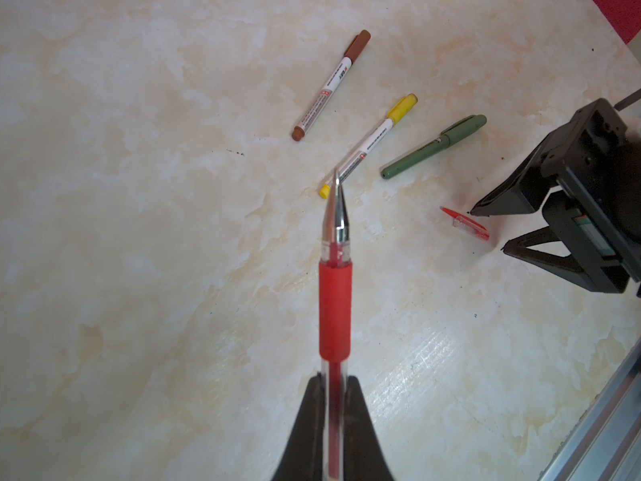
- Camera-wise, the red pen at column 334, row 308 or the cap at column 466, row 223, which is closer? Answer in a sentence.
- The red pen is closer.
- How much distance lies between the spot at pixel column 279, row 345 and the red pen at column 334, row 308, point to point? Use millimeters. No need to be exact. Tell me briefly.
- Around 139 millimeters.
- Find the depth of the spot at pixel column 464, row 164. Use millimeters. No need to be exact. Tell me briefly.
- Roughly 275 millimeters.
- depth of the spot at pixel column 279, row 345
Use millimeters. No need to be exact. Tell me briefly.
- Somewhere near 204 millimeters.
- How far away from the viewer does the spot at pixel column 335, row 354 sit? Use millimeters. No need to be exact. Answer in a sentence.
- The spot at pixel column 335, row 354 sits about 84 millimeters away.
- Depth estimate for the spot at pixel column 570, row 320, please. Use millimeters. No need to be exact. Answer in a sentence.
- The spot at pixel column 570, row 320 sits about 258 millimeters away.
- Along the viewing direction, how far away is the spot at pixel column 369, row 233? Use millimeters. No need to be exact. Tell me briefly.
- About 238 millimeters.
- Find the depth of the spot at pixel column 476, row 341. Use millimeters. No need to be exact. Tell me briefly.
- Depth: 235 millimeters.
